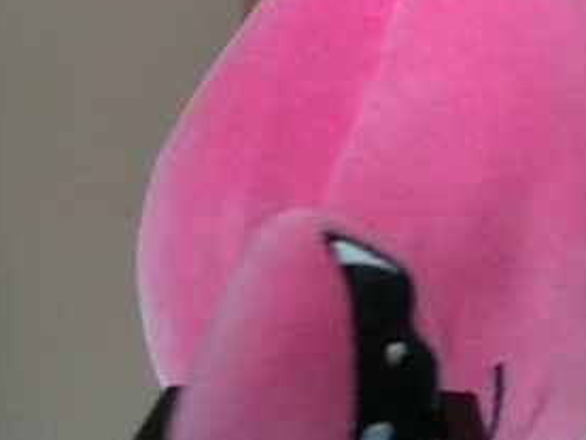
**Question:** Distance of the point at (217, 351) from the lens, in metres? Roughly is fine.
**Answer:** 0.13 metres

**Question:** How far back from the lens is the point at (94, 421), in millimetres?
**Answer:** 411 millimetres

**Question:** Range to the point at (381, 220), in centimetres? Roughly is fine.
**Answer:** 15 centimetres

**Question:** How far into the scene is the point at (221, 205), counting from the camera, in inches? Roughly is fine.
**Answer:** 7 inches

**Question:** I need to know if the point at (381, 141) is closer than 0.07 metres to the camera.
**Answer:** no

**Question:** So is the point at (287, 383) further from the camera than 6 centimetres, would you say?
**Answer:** yes

